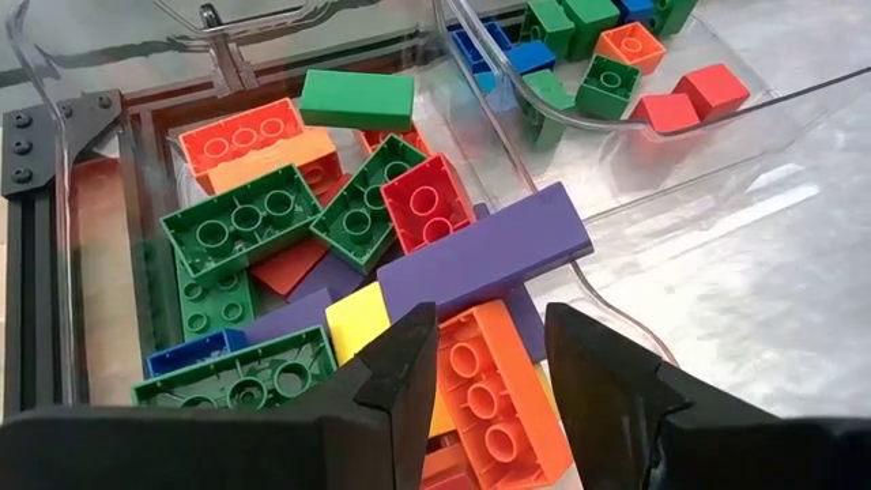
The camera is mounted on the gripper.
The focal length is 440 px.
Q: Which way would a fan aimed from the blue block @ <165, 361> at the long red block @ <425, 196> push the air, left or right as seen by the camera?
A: right
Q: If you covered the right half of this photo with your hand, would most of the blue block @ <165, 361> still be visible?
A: yes
